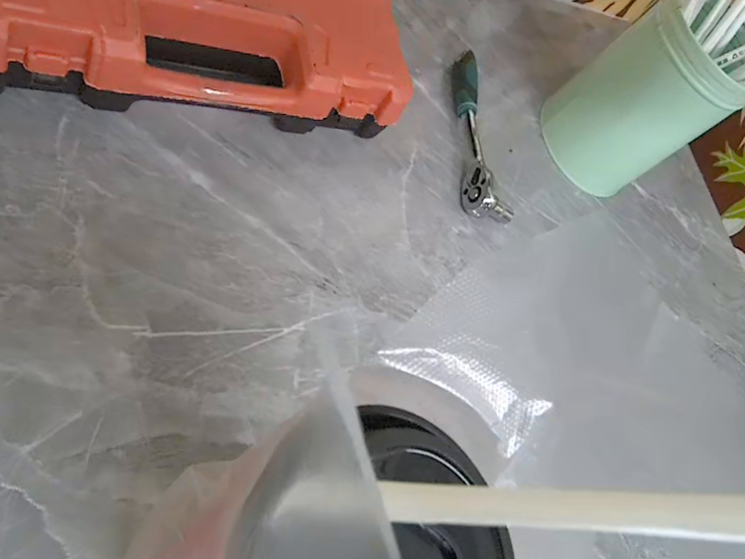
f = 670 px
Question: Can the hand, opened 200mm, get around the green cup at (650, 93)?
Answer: Yes

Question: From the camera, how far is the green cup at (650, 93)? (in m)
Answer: 0.527m

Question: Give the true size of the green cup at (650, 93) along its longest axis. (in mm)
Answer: 152mm

